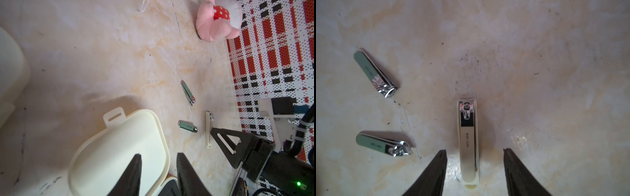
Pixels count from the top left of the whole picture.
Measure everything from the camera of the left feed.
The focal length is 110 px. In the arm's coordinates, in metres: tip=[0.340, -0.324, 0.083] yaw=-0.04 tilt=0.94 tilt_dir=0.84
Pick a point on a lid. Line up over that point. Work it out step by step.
Lid: pixel (119, 152)
Going straight down, the gripper lands at: (126, 147)
Offset right in the picture ≈ -0.009 m
Offset up in the picture ≈ -0.005 m
Picture right, in the arm's axes = (cos(yaw), sin(yaw)) = (cos(-0.04), sin(-0.04)) = (0.999, -0.040)
Picture up, in the arm's axes = (-sin(yaw), cos(yaw)) = (0.040, 0.999)
Move = offset right · picture right + offset up · picture up = -0.009 · (0.999, -0.040) + (-0.005) · (0.040, 0.999) = (-0.009, -0.005) m
Target = tip + move = (0.340, -0.324) + (-0.009, -0.005) = (0.331, -0.329) m
Distance to move = √((-0.009)² + (-0.005)²) = 0.010 m
Lined up to begin with (within 0.02 m)? 0.010 < 0.02, so yes
